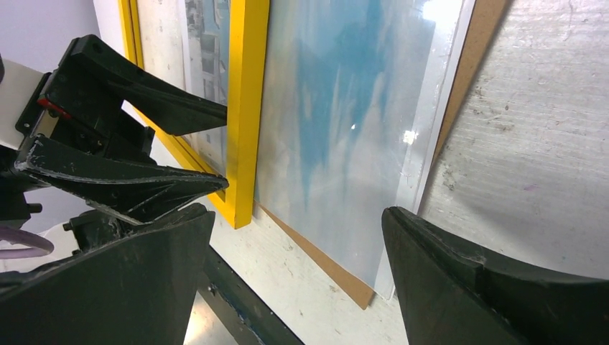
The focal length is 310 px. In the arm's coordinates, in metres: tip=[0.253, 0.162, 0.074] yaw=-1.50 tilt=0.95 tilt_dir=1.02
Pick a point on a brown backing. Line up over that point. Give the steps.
Brown backing: pixel (343, 279)
Spot straight below the gripper: (377, 175)
Gap right in the image ≈ -0.022 m
Gap up in the image ≈ -0.094 m
Image right, in the arm's axes = (cos(yaw), sin(yaw)) = (cos(-1.50), sin(-1.50)) = (0.071, -0.997)
Image up, in the arm's axes = (-sin(yaw), cos(yaw)) = (0.997, 0.071)
Move = gap right * image right + gap up * image up = -0.022 * (0.071, -0.997) + (-0.094) * (0.997, 0.071) = (-0.095, 0.015) m
Target = tip + move = (0.253, 0.162) + (-0.095, 0.015) = (0.158, 0.177) m
Length of the move = sqrt((-0.095)^2 + 0.015^2) = 0.096 m
Lined up before the move (within 0.02 m)? 0.096 >= 0.02, so no
